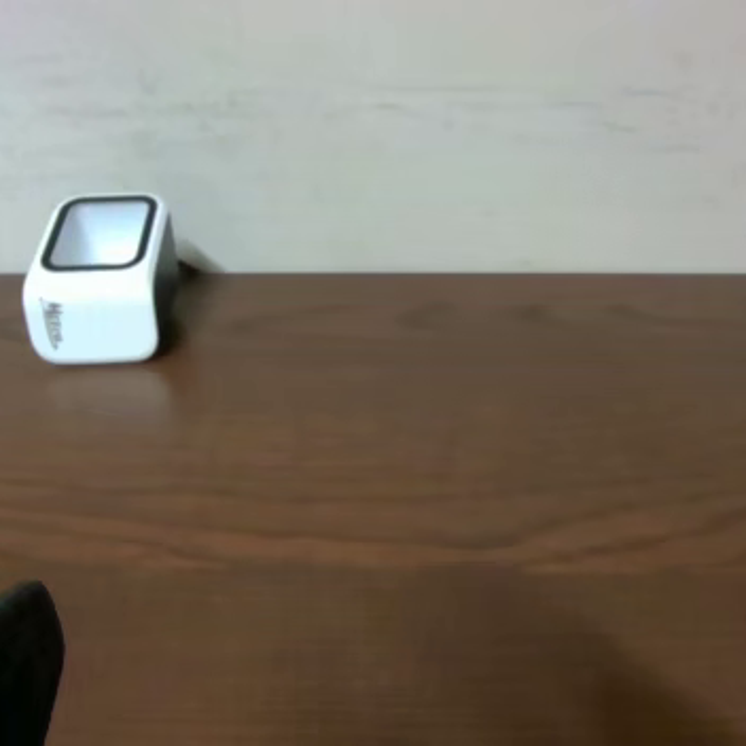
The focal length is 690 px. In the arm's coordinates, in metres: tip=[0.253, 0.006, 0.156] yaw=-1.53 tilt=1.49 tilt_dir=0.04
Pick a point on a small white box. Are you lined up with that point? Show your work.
Small white box: at (102, 276)
Where the gripper would land if lowered vertically: below the image
Gap right in the image ≈ -0.190 m
Gap up in the image ≈ 0.360 m
Image right, in the arm's axes = (cos(yaw), sin(yaw)) = (cos(-1.53), sin(-1.53)) = (0.041, -0.999)
Image up, in the arm's axes = (-sin(yaw), cos(yaw)) = (0.999, 0.041)
Move = gap right · image right + gap up · image up = -0.190 · (0.041, -0.999) + 0.360 · (0.999, 0.041) = (0.352, 0.205) m
Target = tip + move = (0.253, 0.006) + (0.352, 0.205) = (0.605, 0.211) m
Length of the move = √(0.352² + 0.205²) = 0.407 m
Lined up (within 0.02 m)? 0.407 ≥ 0.02, so no
